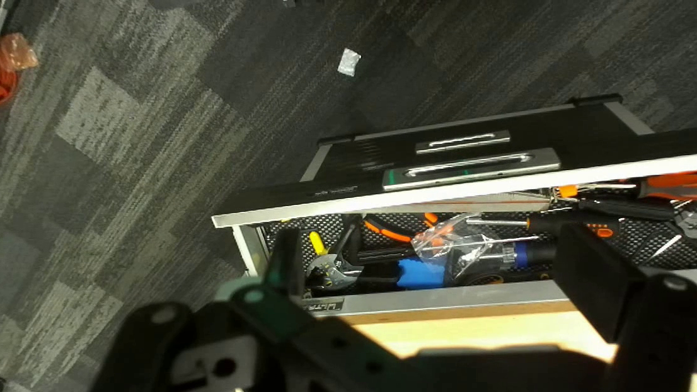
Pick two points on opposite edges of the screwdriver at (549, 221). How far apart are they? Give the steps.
Actual span ~ 20.5 cm
Endpoints: (467, 218), (619, 225)
Span in the image = sqrt((619 - 467)**2 + (225 - 218)**2) = 152 px
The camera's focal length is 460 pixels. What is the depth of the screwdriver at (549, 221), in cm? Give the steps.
Distance from the camera = focal length * actual span / span in the image = 460 * 20.5 / 152 = 62.0 cm
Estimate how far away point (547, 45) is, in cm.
120.8
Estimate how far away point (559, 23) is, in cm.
117.8
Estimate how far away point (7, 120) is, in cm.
160.8
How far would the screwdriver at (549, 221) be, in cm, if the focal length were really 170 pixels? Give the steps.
Distance from the camera = focal length * actual span / span in the image = 170 * 20.5 / 152 = 22.9 cm
